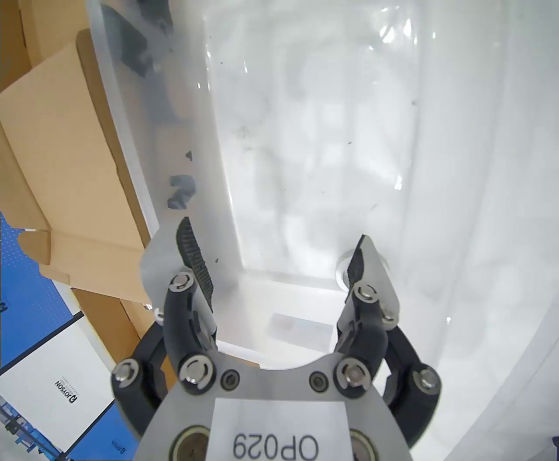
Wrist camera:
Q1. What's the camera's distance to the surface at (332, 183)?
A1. Around 7.4 inches

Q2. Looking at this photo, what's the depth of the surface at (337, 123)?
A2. Around 6.7 inches

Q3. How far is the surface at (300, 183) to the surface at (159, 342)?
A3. Around 6.6 inches

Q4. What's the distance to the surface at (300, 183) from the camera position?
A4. Around 7.8 inches

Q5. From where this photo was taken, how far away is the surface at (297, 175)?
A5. Around 7.8 inches

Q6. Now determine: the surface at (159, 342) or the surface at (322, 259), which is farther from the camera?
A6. The surface at (322, 259)

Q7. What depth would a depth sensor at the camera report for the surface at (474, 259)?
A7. Around 6.7 inches

